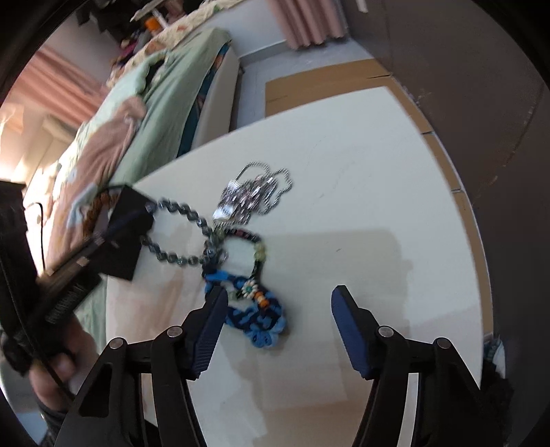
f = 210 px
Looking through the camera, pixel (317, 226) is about 6.3 in away.
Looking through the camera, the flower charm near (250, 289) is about 5.8 in away.
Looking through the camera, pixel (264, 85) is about 40.2 in away.
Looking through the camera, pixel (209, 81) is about 28.4 in away.
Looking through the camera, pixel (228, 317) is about 5.8 in away.
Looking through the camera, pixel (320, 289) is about 5.7 in away.
